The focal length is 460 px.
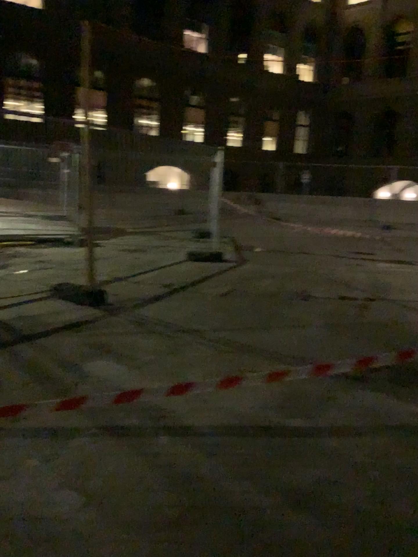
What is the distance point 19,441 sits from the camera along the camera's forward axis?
2.47 meters

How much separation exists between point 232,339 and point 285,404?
1.18m

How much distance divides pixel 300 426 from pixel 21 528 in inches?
61.6

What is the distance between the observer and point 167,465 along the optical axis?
7.48 feet

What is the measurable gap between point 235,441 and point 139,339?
170cm

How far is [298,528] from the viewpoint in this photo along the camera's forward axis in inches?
74.9

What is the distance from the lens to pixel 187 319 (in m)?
4.59

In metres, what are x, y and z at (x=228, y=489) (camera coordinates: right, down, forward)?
(0.09, 1.00, 2.12)

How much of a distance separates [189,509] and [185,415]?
2.70 ft

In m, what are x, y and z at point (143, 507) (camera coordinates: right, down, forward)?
(-0.28, 1.01, 1.99)

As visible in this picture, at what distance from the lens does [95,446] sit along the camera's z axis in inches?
95.6

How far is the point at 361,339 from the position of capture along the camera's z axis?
4.27 m

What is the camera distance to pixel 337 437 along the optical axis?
2625mm

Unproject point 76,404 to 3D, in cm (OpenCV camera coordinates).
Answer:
(-82, 82, 287)

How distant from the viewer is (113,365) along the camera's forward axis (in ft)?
11.4

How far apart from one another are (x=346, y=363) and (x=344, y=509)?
5.87 feet

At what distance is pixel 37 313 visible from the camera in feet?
14.9

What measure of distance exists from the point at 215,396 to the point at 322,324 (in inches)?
73.6
